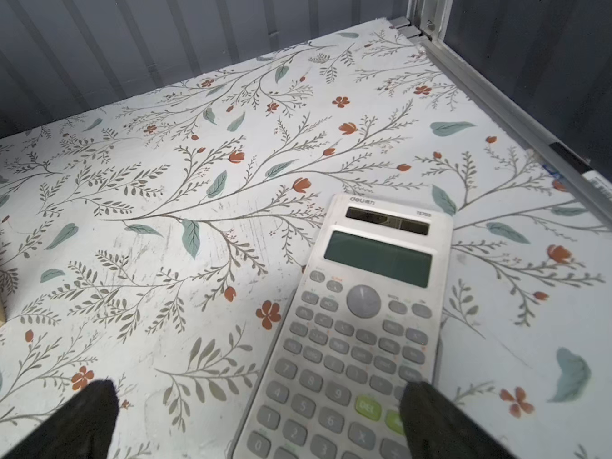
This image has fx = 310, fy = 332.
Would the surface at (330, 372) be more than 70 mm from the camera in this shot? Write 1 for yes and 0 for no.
1
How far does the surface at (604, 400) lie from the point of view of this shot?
Its depth is about 166 mm.
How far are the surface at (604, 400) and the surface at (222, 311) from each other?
I'd say 198 mm.
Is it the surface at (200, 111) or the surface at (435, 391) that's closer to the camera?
The closer one is the surface at (435, 391).
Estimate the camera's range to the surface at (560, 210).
It's roughly 227 mm from the lens.
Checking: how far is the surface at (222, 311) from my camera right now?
202 mm.
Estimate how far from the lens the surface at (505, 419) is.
163 mm from the camera.
